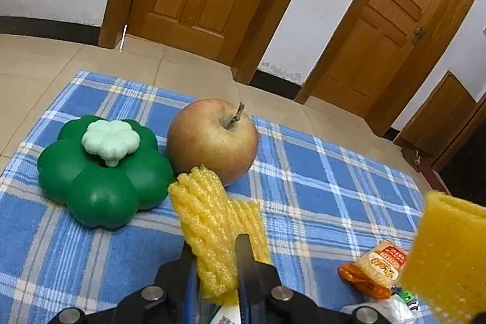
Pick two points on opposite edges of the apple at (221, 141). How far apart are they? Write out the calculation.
Real size ≈ 6.6 cm
Edges: (168, 130), (256, 149)
Apparent size = √((256 - 168)² + (149 - 130)²) = 90 px
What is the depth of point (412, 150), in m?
2.138
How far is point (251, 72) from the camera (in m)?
1.655
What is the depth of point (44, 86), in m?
1.041
